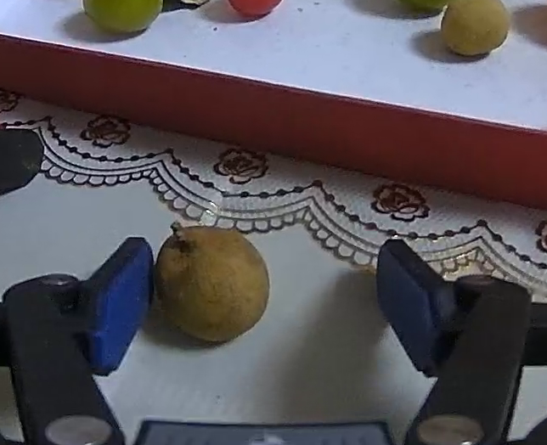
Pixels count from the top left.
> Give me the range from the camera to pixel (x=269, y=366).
6.2 inches
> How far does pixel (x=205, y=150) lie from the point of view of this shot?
8.4 inches
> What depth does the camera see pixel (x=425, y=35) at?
10.3 inches
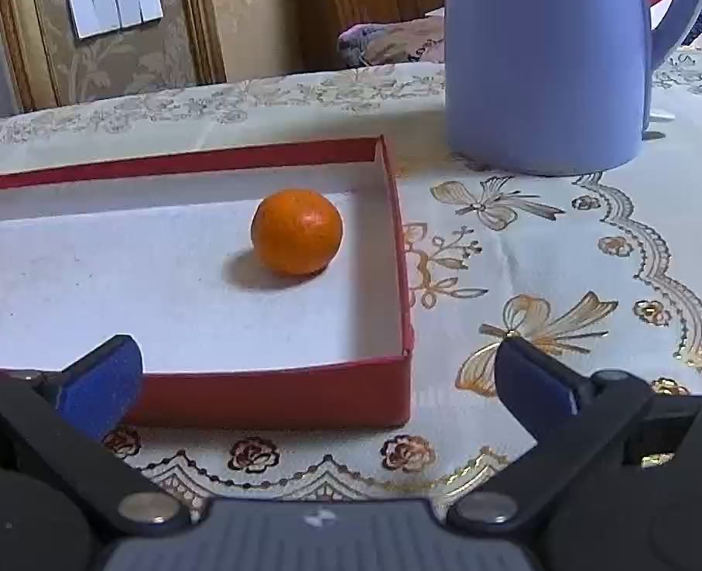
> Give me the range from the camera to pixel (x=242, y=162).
13.6 inches
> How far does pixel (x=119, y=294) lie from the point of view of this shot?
11.2 inches
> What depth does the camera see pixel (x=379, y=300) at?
10.2 inches
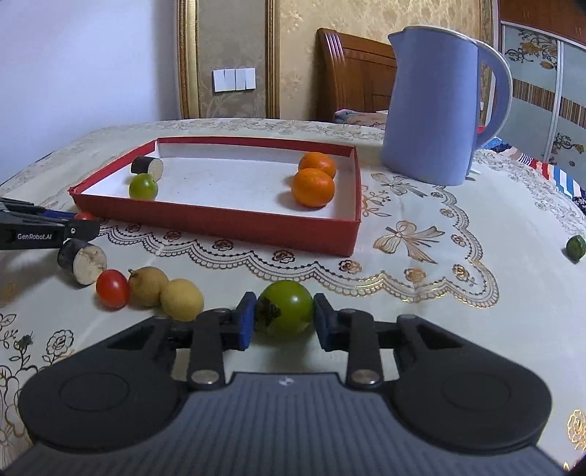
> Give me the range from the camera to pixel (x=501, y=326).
5.8 inches
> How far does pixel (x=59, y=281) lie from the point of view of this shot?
7.1 inches
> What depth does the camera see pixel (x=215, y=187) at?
12.6 inches
